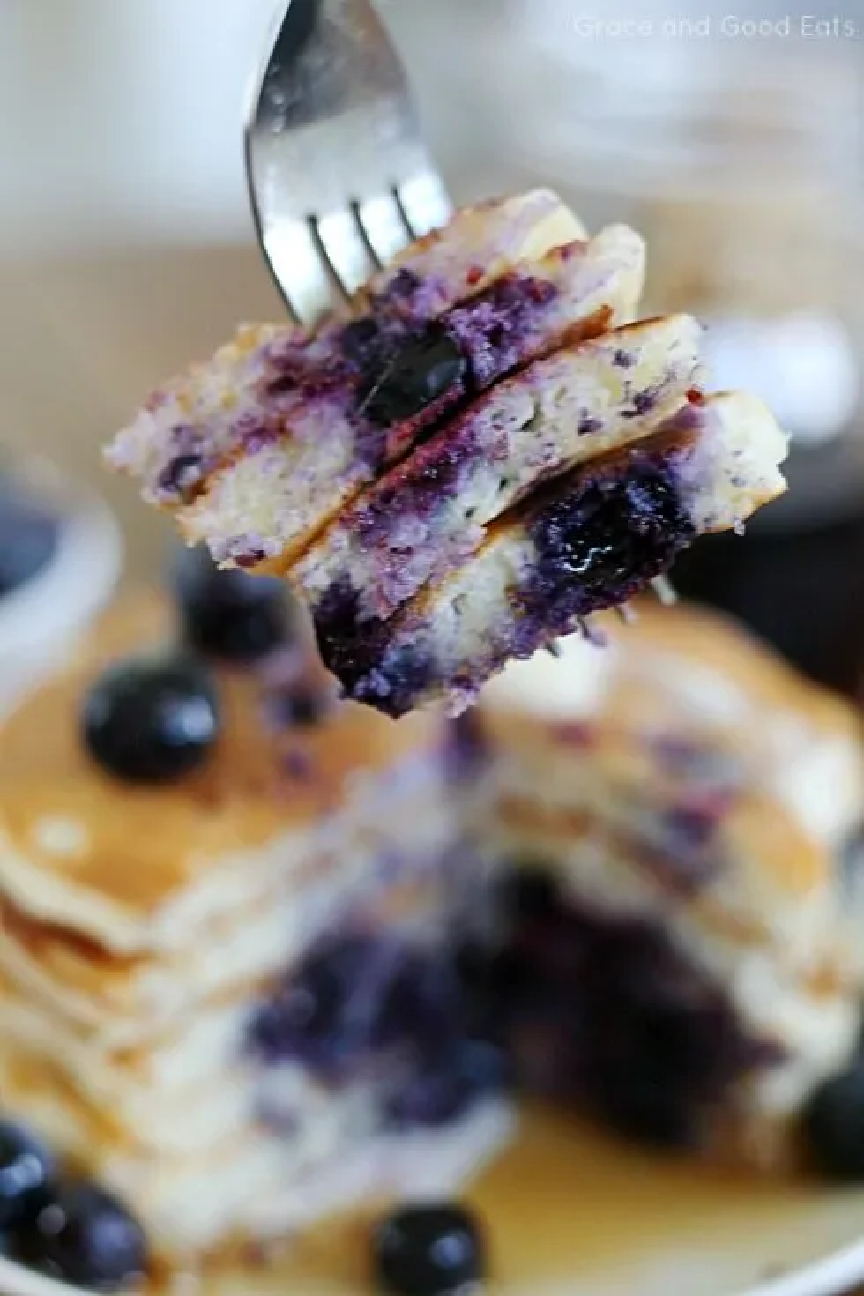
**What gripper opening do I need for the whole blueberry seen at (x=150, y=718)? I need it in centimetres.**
1.5

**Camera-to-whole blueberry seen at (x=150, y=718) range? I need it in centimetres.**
26.8

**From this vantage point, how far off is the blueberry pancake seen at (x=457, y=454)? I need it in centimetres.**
19.6

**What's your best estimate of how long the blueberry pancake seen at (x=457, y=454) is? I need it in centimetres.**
5.0

